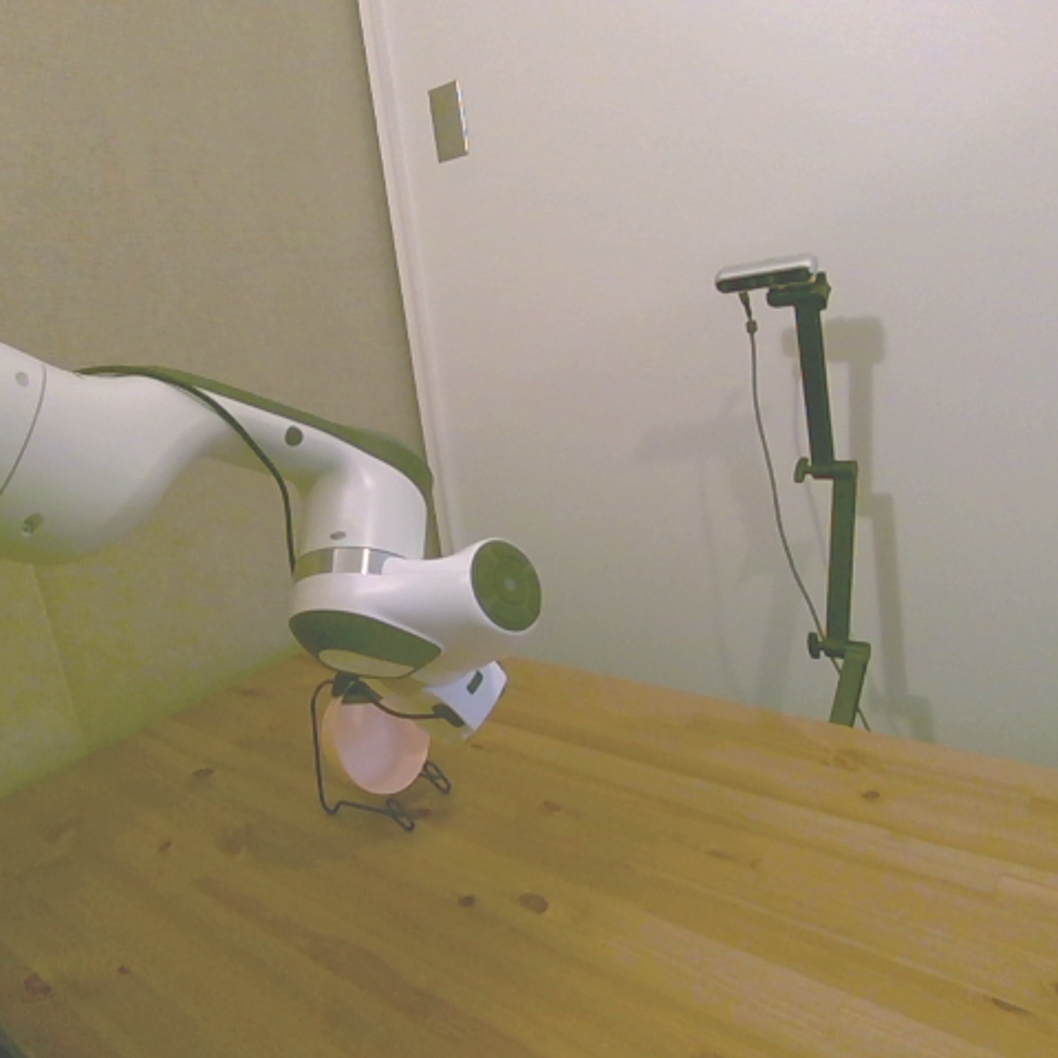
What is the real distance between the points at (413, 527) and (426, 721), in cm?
24.2
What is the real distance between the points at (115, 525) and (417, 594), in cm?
20.4
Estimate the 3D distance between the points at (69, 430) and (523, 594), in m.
0.313
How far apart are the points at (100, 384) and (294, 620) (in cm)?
20.5
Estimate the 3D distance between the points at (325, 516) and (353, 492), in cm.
2.7
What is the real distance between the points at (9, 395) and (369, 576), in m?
0.249
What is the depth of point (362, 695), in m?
0.849
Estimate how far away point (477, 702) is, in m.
0.740
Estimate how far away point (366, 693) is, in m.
0.840
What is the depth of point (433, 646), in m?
0.620
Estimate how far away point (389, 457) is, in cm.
64.2
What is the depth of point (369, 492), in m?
0.626
